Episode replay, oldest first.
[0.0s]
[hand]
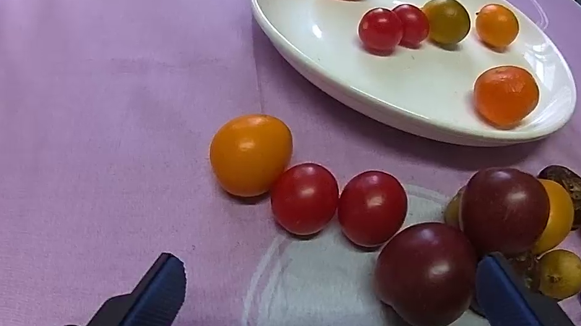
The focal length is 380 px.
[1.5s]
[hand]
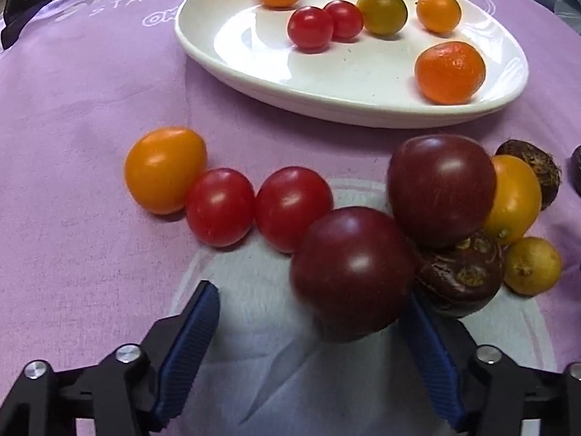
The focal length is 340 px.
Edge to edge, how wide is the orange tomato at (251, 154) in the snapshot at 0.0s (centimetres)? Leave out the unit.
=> 3.6
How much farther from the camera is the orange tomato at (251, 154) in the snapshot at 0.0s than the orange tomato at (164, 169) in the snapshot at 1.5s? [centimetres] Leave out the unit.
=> 3.1
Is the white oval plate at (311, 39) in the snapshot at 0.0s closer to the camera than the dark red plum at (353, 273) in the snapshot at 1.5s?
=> Nope.
